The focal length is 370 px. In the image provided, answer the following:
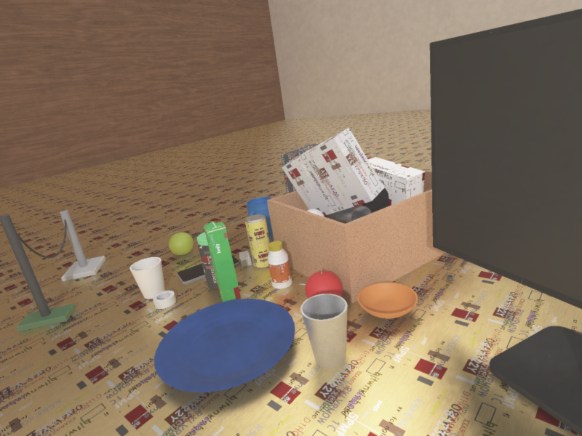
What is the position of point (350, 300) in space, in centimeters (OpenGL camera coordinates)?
(12.2, -17.0, -75.8)

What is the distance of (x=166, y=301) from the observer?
0.84m

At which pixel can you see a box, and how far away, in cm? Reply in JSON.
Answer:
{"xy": [334, 175], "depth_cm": 82.9}

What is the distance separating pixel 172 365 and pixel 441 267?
0.60 m

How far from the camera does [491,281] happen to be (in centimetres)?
75.6

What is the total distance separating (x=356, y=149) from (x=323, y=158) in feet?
0.25

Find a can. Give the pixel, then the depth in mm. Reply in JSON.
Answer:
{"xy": [258, 240], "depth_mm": 930}

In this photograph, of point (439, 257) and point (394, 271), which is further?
point (439, 257)

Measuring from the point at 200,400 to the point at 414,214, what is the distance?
0.55 m

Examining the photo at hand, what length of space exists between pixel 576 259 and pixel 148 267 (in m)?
0.86

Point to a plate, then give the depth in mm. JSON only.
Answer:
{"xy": [224, 345], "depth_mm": 679}

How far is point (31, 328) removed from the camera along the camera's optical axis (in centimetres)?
83.8

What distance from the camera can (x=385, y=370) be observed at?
57.1 centimetres

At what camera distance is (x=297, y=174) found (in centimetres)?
90.4

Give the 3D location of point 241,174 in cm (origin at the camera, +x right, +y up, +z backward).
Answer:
(-29.0, 25.6, -214.0)

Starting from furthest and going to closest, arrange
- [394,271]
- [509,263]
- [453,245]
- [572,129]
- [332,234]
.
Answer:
[394,271] > [332,234] > [453,245] > [509,263] > [572,129]

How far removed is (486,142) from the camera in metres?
0.53

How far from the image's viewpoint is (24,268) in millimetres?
813

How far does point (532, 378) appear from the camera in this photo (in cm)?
50.7

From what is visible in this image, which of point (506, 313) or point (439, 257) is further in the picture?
point (439, 257)
